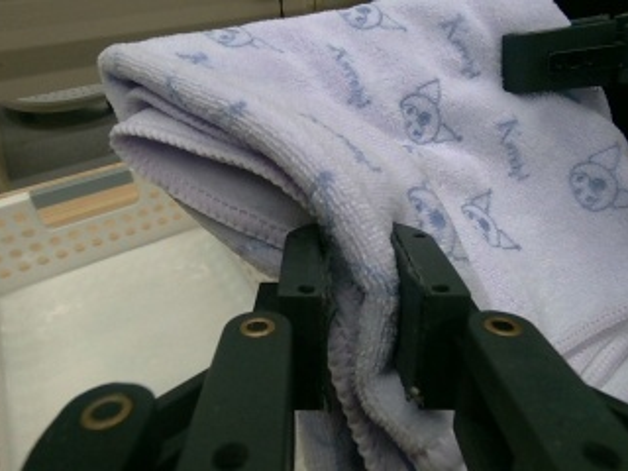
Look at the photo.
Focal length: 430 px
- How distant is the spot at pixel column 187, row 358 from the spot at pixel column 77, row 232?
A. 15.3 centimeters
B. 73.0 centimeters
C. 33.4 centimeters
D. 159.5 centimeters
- A
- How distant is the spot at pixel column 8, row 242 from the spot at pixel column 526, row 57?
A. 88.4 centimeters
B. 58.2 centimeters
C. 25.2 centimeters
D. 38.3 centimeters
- D
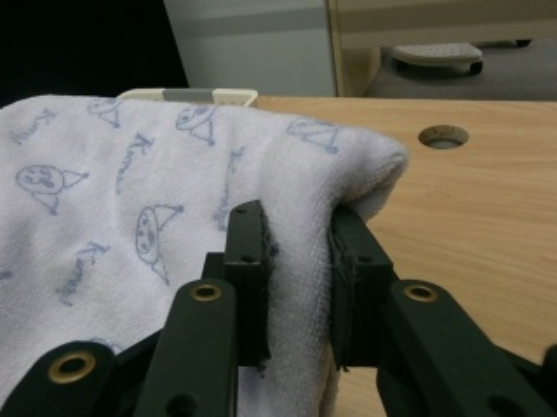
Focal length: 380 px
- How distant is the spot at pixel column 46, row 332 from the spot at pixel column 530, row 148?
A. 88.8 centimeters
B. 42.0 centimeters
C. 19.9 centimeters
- B
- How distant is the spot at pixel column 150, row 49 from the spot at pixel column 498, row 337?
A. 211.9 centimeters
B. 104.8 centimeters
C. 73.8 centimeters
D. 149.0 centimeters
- D
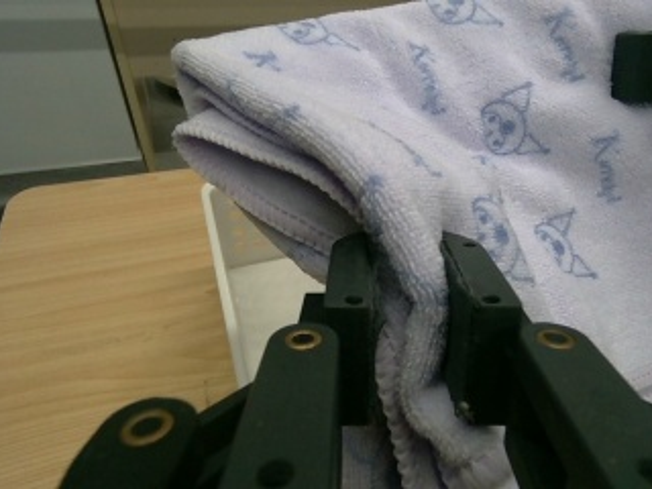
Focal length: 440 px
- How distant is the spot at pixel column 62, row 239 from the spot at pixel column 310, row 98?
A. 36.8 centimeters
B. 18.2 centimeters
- A
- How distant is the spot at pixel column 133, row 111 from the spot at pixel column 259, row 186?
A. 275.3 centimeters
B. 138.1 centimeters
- B
